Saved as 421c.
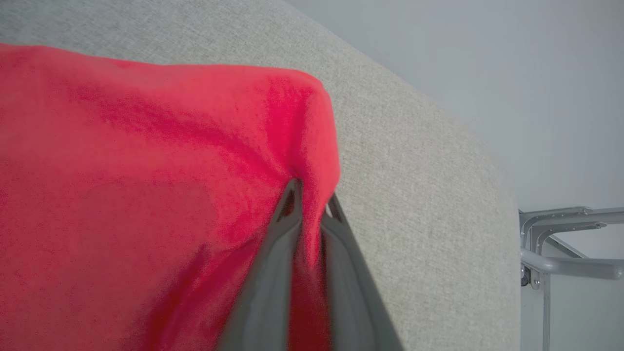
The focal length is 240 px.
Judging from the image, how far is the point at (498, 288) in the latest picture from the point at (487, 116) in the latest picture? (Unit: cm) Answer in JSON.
{"answer_cm": 42.0}
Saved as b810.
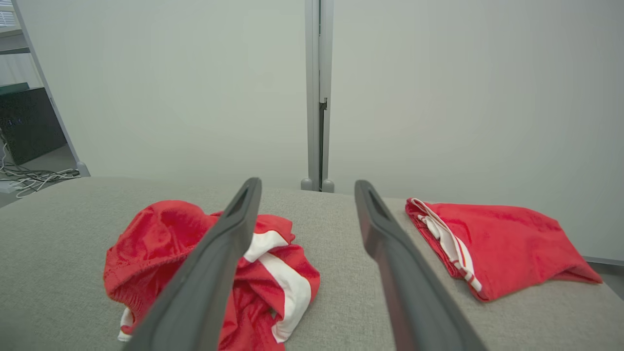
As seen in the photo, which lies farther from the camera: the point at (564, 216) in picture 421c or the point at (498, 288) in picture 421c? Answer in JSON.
{"answer": "point at (564, 216) in picture 421c"}
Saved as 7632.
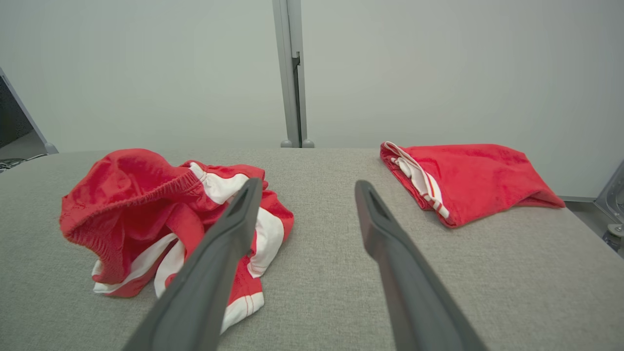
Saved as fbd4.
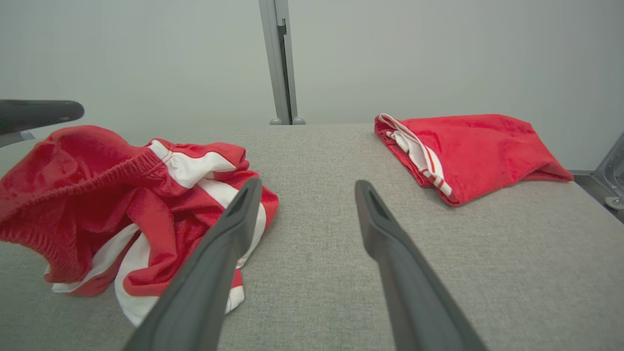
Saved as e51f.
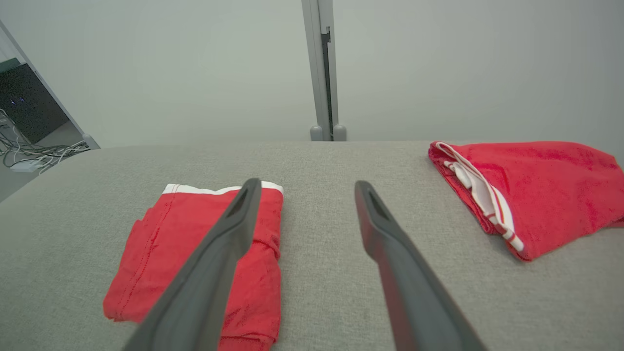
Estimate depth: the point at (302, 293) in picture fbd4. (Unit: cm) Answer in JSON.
{"answer_cm": 18.6}
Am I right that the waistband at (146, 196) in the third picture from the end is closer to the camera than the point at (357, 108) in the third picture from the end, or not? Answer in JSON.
{"answer": true}
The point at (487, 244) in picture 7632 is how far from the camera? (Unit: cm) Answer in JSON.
{"answer_cm": 25.3}
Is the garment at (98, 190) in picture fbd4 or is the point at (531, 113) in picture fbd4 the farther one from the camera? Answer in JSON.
{"answer": "point at (531, 113) in picture fbd4"}
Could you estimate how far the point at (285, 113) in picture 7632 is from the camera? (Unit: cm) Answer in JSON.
{"answer_cm": 72.1}
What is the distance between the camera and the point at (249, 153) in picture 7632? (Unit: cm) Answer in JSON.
{"answer_cm": 46.1}
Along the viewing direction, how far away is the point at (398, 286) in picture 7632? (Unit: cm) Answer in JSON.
{"answer_cm": 6.5}
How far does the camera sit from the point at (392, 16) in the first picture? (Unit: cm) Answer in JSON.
{"answer_cm": 37.5}
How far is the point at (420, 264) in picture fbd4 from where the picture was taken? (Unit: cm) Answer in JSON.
{"answer_cm": 6.8}
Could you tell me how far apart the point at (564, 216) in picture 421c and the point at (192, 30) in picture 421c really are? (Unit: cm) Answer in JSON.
{"answer_cm": 97.7}
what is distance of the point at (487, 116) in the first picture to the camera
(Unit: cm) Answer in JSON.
{"answer_cm": 50.0}
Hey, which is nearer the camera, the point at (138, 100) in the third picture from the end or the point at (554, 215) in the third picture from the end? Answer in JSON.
{"answer": "point at (554, 215) in the third picture from the end"}
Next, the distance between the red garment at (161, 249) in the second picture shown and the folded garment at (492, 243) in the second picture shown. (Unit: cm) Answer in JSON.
{"answer_cm": 38.3}
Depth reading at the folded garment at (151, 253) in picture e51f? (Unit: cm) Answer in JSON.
{"answer_cm": 21.3}
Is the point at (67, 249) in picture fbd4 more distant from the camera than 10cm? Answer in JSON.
{"answer": true}
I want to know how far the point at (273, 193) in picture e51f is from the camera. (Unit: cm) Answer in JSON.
{"answer_cm": 27.2}
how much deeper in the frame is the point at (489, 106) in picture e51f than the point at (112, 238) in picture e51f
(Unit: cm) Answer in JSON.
{"answer_cm": 27.6}
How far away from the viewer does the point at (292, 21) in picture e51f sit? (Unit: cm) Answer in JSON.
{"answer_cm": 54.9}
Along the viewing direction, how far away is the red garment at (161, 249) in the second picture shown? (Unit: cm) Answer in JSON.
{"answer_cm": 19.5}
